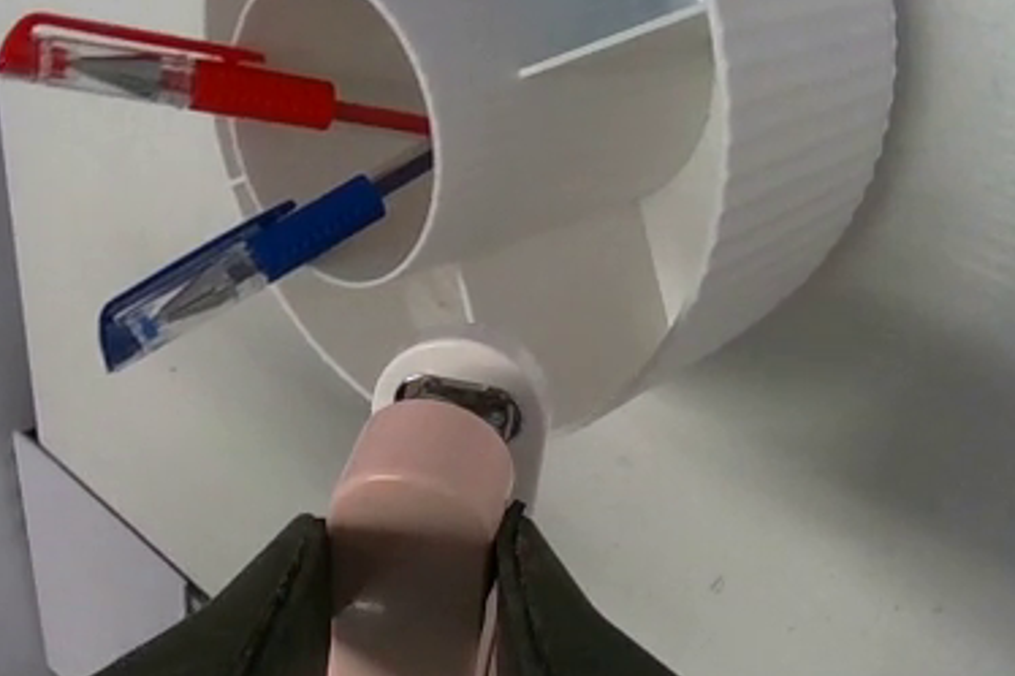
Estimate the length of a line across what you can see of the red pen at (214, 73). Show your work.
Actual span ~ 1.4 cm
Edge pixels: (208, 113), (220, 44)
Span in the image = sqrt((220 - 208)**2 + (113 - 44)**2) = 70 px
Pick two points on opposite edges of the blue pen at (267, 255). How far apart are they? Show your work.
Actual span ~ 1.4 cm
Edge pixels: (247, 220), (281, 279)
Span in the image = sqrt((281 - 247)**2 + (279 - 220)**2) = 68 px
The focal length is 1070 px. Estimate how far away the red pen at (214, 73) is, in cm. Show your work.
Distance from the camera = focal length * actual span / span in the image = 1070 * 1.4 / 70 = 21.4 cm
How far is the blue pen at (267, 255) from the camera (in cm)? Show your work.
Distance from the camera = focal length * actual span / span in the image = 1070 * 1.4 / 68 = 22.0 cm
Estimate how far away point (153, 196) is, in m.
0.48
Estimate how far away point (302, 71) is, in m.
0.22
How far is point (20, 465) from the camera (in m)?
0.72
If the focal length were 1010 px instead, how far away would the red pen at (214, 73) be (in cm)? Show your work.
Distance from the camera = focal length * actual span / span in the image = 1010 * 1.4 / 70 = 20.2 cm
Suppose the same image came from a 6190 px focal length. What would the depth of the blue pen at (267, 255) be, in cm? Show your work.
Distance from the camera = focal length * actual span / span in the image = 6190 * 1.4 / 68 = 127.4 cm
